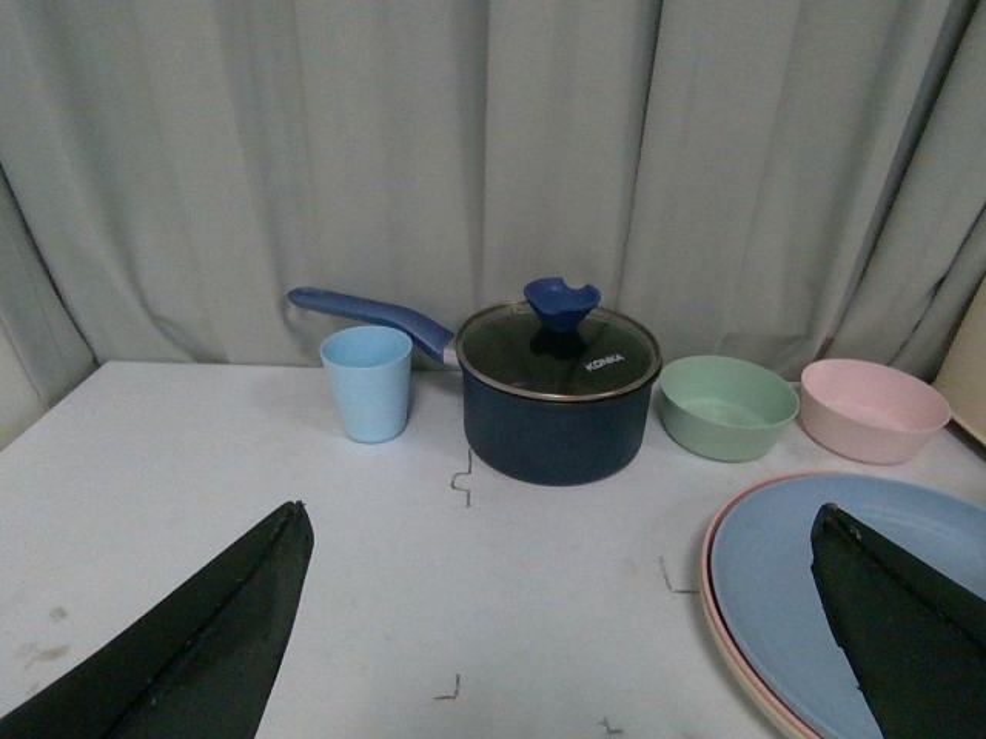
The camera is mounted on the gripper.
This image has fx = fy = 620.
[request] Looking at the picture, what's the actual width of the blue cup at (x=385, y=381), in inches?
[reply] 2.6
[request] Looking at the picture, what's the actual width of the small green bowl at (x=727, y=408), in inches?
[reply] 4.6
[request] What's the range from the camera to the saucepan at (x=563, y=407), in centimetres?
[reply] 45.1
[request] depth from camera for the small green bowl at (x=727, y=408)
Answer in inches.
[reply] 23.4
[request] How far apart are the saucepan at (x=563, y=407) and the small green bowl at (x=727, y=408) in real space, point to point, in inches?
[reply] 8.9
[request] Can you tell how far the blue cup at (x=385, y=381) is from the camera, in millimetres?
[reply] 511
